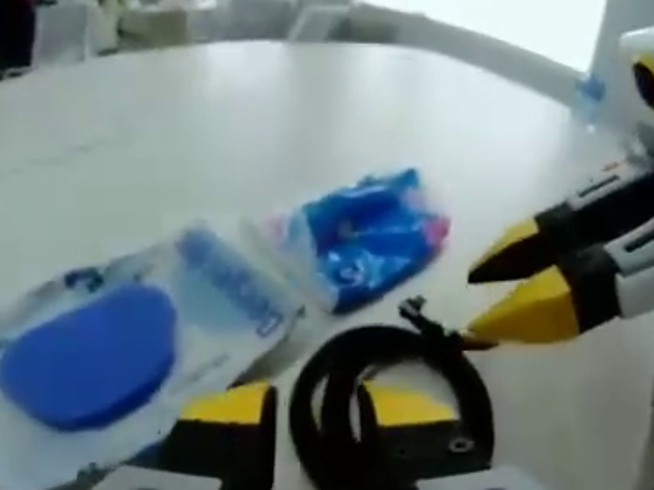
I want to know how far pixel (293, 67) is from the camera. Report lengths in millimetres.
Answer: I'd estimate 781 mm.
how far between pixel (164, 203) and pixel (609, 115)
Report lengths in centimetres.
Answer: It's about 214 cm.
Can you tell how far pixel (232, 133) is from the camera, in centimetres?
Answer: 42 cm.
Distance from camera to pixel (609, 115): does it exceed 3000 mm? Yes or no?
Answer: No.
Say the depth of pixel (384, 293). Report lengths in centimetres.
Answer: Close to 25 cm.
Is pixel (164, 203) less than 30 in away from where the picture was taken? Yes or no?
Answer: Yes.
